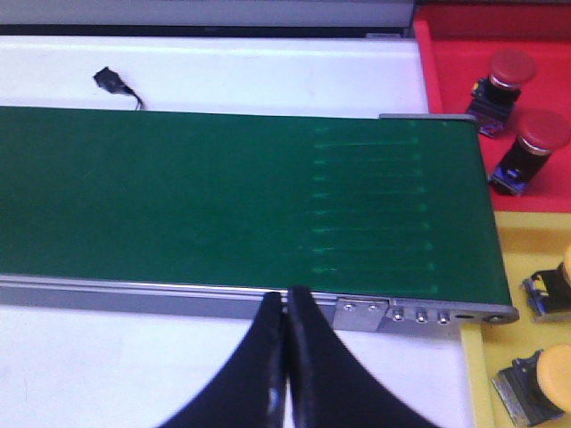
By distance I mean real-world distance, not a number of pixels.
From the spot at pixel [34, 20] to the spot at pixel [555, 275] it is 58.5 centimetres.
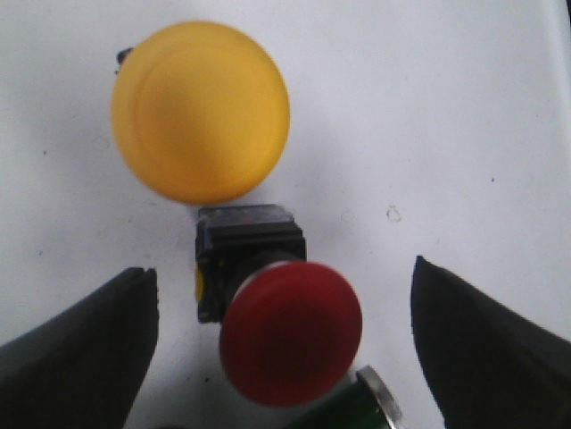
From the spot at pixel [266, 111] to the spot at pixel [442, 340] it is 6.6 centimetres.
